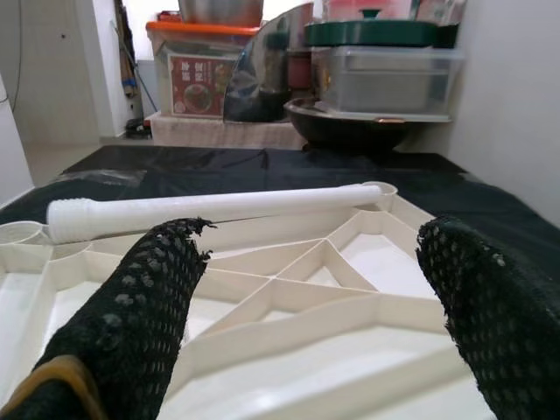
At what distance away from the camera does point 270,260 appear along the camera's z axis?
1.203 feet

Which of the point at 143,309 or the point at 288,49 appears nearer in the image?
the point at 143,309

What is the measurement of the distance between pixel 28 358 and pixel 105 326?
9.62 inches

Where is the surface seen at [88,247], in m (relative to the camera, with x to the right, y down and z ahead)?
(-0.193, 0.040, 0.353)

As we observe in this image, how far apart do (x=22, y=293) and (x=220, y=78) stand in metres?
0.915

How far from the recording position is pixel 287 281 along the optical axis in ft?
1.007

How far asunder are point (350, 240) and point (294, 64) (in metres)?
0.869

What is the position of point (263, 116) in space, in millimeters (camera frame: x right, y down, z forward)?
(-53, -287, 1119)

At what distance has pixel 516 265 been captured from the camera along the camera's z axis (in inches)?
2.76

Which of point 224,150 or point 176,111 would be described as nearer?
point 224,150

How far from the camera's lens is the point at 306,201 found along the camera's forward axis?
1.416ft

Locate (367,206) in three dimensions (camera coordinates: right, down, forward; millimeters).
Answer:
(117, 0, 471)

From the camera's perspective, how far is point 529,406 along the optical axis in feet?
0.207

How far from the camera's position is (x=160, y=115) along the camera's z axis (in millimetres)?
1163

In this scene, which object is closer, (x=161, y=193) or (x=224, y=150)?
(x=161, y=193)

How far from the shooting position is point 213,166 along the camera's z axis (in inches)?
27.69

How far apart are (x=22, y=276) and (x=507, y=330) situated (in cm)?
40.1

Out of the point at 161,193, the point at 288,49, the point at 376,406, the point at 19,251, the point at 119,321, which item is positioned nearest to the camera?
the point at 119,321

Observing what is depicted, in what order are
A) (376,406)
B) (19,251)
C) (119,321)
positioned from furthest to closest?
(19,251) → (376,406) → (119,321)

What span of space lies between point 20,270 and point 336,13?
110.1 cm

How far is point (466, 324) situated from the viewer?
7.9 centimetres

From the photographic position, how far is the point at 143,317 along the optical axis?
6.6 centimetres

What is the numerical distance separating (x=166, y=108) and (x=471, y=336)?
3.917 feet
